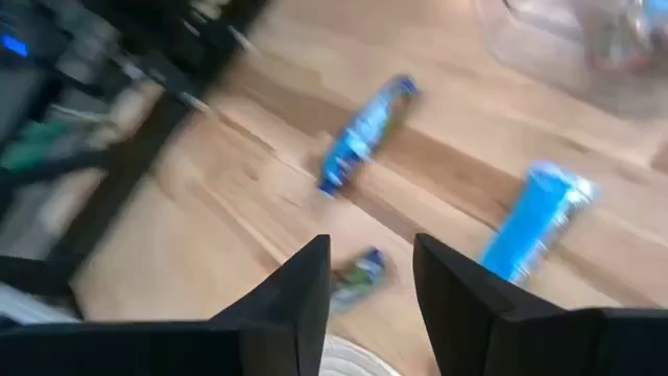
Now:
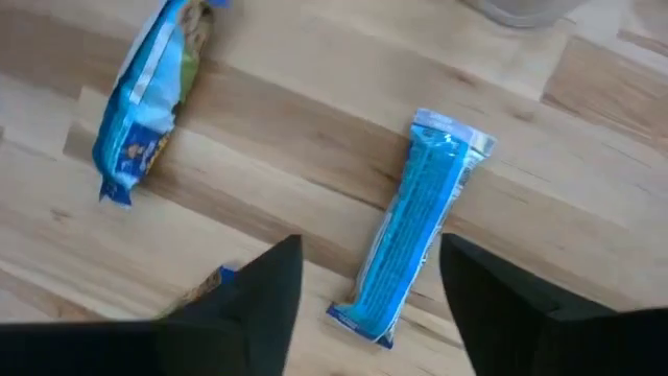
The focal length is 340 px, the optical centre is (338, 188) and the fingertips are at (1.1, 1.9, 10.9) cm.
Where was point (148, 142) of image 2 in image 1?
[353, 163]
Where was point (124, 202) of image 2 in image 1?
[331, 194]
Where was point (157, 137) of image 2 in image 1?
[358, 161]
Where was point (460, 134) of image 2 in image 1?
[569, 178]
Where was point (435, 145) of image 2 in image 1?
[546, 184]
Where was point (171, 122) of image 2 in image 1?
[368, 155]
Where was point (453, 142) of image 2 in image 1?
[563, 184]
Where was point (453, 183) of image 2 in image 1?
[558, 211]
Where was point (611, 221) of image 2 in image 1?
out of view
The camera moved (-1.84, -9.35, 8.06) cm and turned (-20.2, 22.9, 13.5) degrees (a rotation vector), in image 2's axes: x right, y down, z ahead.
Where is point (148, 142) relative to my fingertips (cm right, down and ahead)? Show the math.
Same point in image 1: (353, 163)
Lens distortion: small
Corrected for the turn = (353, 163) rotated by (20.2, -22.9, -13.5) degrees = (182, 41)
Disparity in y = 41 − 142 = -101 px
Pixels from centre = 41 − 188 = -147 px
Depth = (focal length × move down − pixels from centre × move ahead) / disparity = (340 × (-9.35) − (-147) × 8.06) / (-101) = (-3179 − (-1184.82)) / (-101) = -1994.18 / (-101) = 19.7 cm
Right of the camera = (x − centre x) × depth / focal length = (148 − 338) × 19.7 / 340 = -11.0 cm
Down from the camera = (y − centre y) × depth / focal length = (142 − 188) × 19.7 / 340 = -2.7 cm
From the fingertips = (right, down, depth) − fingertips = (-11.0, -2.7, 19.7) − (1.1, 1.9, 10.9) = (-12.1, -4.6, 8.8) cm
Would closing now pinch that exact spot? no
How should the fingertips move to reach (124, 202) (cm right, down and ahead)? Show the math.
Same point in image 1: (331, 194)
Lens distortion: small
Corrected for the turn = (331, 194) rotated by (20.2, -22.9, -13.5) degrees = (167, 83)
Disparity in y = 83 − 202 = -119 px
Pixels from centre = 83 − 188 = -105 px
Depth = (focal length × move down − pixels from centre × move ahead) / disparity = (340 × (-9.35) − (-105) × 8.06) / (-119) = (-3179 − (-846.3)) / (-119) = -2332.7 / (-119) = 19.6 cm
Right of the camera ≈ -12.5 cm
Down from the camera ≈ 0.8 cm
From the fingertips = (right, down, depth) − fingertips = (-12.5, 0.8, 19.6) − (1.1, 1.9, 10.9) = (-13.6, -1.1, 8.7) cm
Would closing now pinch that exact spot? no
